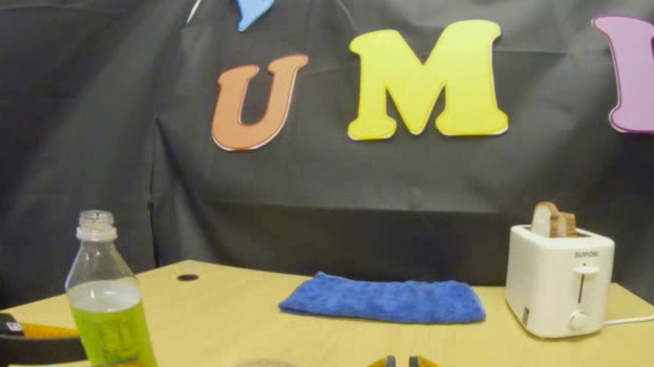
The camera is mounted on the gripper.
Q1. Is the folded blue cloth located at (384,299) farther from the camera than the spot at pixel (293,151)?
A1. no

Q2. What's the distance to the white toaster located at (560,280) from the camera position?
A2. 344mm

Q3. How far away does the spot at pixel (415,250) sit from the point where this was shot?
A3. 682mm

